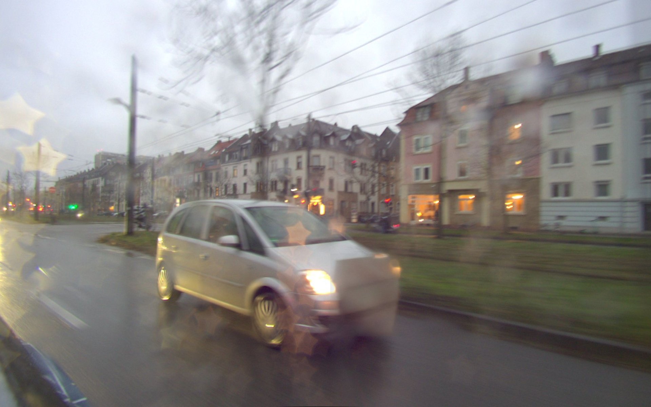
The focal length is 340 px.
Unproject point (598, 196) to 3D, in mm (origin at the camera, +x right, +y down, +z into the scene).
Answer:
(24160, -468, 29391)

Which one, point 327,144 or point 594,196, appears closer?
point 594,196

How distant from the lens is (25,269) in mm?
8584

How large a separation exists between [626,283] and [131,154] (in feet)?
58.7

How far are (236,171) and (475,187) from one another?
4747cm

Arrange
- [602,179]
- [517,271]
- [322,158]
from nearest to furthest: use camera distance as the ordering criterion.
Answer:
[517,271] < [602,179] < [322,158]

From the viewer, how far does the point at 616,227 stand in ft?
92.3

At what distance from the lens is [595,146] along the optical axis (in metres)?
29.3

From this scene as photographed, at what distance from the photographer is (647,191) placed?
26818 mm

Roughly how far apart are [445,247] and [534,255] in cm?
364

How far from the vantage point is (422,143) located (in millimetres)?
40505

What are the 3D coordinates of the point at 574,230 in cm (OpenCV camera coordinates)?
(2261, 242, 3005)

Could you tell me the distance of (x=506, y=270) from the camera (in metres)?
8.01

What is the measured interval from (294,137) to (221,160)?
2121cm

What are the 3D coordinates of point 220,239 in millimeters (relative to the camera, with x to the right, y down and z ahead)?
(-1286, 459, 4335)

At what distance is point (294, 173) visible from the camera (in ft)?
185

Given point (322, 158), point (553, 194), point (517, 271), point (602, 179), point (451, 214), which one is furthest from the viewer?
point (322, 158)

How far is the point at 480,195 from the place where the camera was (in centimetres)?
3544

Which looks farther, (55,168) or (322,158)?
(322,158)

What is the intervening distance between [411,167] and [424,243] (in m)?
26.8

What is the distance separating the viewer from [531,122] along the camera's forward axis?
107ft

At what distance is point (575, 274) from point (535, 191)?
2906cm
